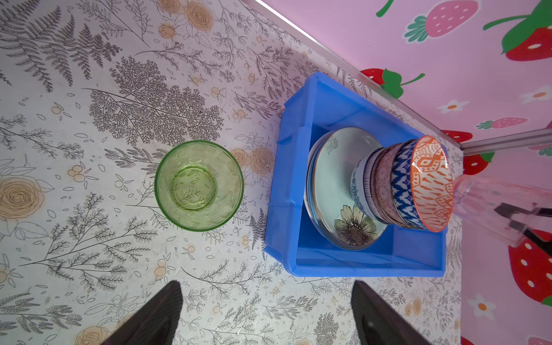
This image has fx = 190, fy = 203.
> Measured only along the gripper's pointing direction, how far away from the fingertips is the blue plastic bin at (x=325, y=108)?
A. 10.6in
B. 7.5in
A
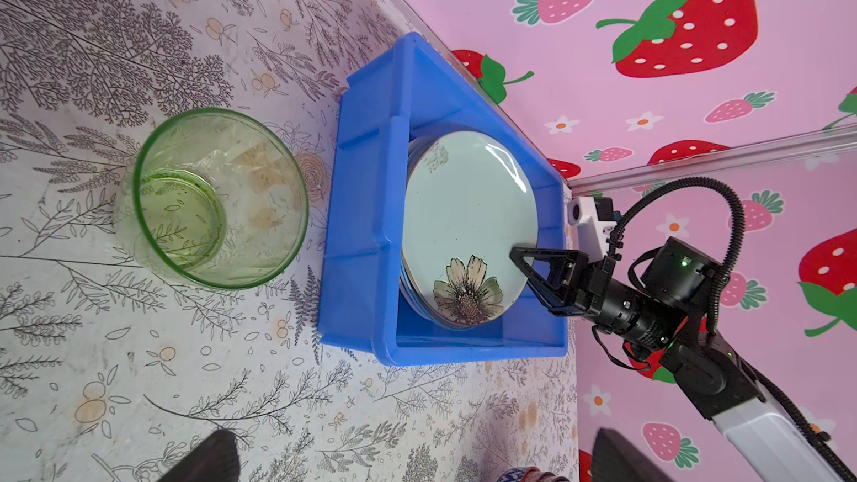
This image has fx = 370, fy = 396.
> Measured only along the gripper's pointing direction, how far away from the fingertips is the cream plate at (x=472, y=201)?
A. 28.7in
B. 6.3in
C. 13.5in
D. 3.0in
C
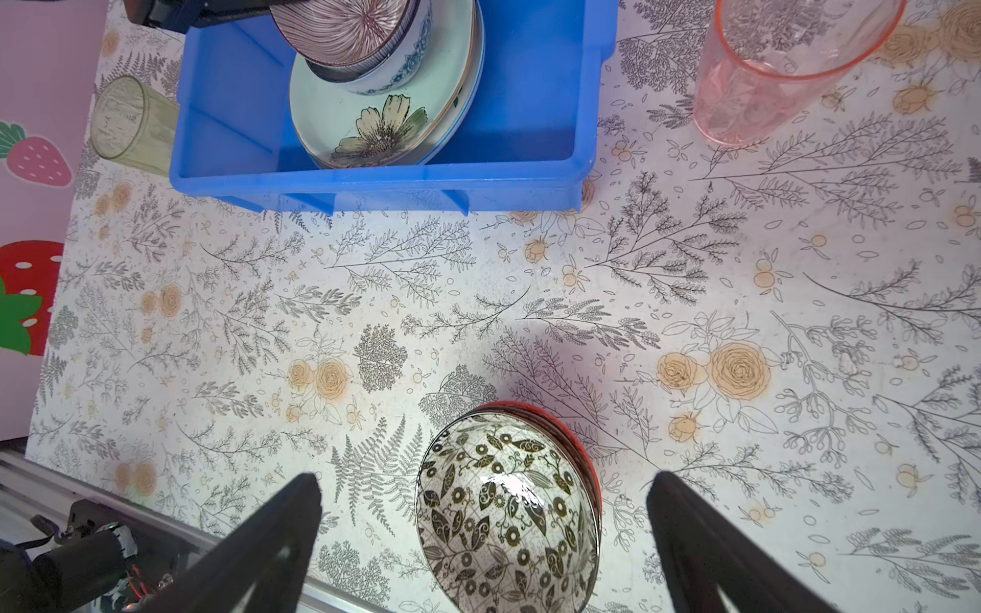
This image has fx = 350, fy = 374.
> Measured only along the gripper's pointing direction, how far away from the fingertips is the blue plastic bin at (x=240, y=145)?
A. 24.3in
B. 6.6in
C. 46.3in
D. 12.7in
D
